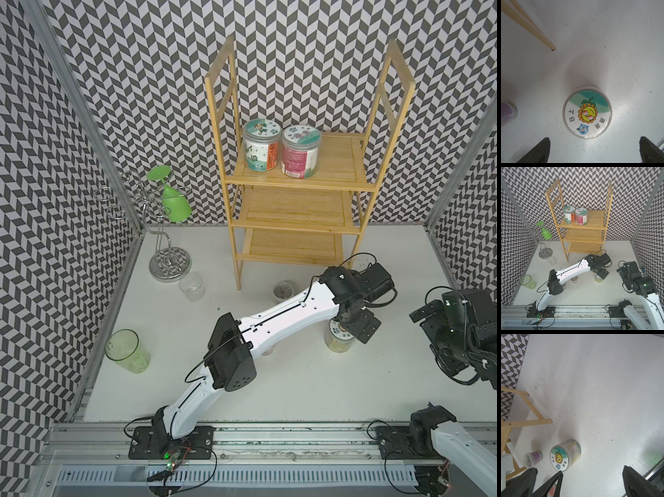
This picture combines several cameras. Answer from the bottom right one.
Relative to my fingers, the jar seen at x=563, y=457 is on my left.
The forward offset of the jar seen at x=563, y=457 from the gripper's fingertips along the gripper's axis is 14 cm.
